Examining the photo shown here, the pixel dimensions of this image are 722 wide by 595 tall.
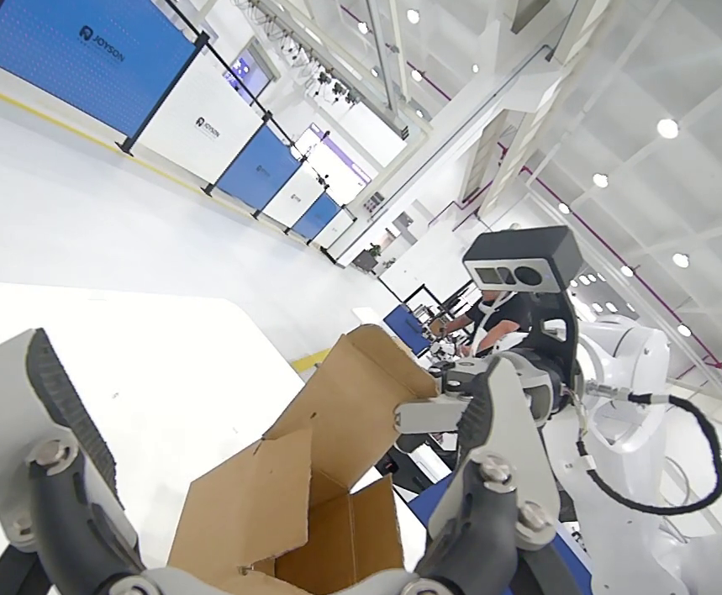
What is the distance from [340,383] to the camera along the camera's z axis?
0.254 metres

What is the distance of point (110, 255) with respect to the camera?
1893 mm

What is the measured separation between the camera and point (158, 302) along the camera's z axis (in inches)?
20.97

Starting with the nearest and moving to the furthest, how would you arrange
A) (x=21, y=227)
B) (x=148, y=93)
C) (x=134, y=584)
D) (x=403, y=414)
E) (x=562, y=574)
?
(x=134, y=584), (x=562, y=574), (x=403, y=414), (x=21, y=227), (x=148, y=93)

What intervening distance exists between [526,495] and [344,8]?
7.437 metres

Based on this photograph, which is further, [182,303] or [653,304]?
[653,304]

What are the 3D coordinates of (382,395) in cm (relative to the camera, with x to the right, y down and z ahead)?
(1.5, 6.4, 26.4)

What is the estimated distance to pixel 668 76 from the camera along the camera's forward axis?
4200 millimetres

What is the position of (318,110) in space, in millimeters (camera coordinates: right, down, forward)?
(-614, -2701, 6091)

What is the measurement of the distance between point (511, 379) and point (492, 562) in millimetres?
54

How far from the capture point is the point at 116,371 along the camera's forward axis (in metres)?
0.365

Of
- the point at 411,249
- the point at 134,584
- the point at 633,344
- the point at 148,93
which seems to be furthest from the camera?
the point at 411,249

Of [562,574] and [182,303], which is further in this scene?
[182,303]

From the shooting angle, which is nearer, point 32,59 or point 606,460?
point 606,460

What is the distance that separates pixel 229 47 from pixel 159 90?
2.644 metres

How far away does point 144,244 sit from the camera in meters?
2.298

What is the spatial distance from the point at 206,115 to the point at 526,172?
16.563 feet

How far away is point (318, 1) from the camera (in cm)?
603.2

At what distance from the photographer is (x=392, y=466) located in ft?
8.010

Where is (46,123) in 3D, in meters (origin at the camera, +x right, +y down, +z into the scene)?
(-2.093, -1.205, 2.436)

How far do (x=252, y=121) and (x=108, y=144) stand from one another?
1.682 meters

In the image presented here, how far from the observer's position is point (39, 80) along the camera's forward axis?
2.419 metres

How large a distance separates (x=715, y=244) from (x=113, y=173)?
20.461ft
